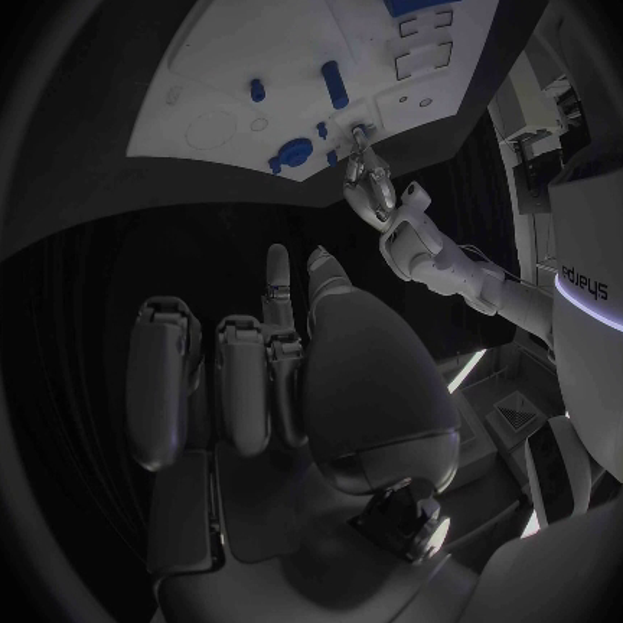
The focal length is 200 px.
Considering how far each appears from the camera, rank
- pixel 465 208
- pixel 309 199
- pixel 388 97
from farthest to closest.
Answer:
pixel 465 208, pixel 309 199, pixel 388 97

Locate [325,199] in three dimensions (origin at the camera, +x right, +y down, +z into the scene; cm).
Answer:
(5.5, -36.1, 72.9)

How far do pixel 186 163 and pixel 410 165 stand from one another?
2.253 ft

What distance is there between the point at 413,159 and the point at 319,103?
1.569 feet

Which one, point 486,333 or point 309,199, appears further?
point 486,333

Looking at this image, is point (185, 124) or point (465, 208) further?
point (465, 208)

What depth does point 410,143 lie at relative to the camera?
1.239 ft

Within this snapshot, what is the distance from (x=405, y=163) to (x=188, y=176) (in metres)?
0.642

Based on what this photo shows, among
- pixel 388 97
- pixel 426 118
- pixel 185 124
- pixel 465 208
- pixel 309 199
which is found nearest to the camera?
pixel 185 124

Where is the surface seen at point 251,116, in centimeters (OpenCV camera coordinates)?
(-7.3, -18.8, 18.0)

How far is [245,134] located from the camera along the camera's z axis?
20.9 centimetres

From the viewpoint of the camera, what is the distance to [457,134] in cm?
33.8

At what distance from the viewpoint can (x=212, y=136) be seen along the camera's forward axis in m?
0.184

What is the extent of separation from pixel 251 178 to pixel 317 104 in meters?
0.194

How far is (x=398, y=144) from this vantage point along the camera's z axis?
14.98 inches

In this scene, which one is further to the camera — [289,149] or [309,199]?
[309,199]

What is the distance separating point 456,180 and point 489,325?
2.824ft

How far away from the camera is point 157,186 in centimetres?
21.9

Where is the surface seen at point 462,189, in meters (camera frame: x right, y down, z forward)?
(1.051, -0.675, 0.997)

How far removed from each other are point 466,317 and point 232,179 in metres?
1.478

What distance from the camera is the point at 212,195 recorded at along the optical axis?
342 millimetres

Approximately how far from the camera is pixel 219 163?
248 millimetres

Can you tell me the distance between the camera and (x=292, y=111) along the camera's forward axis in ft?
0.632
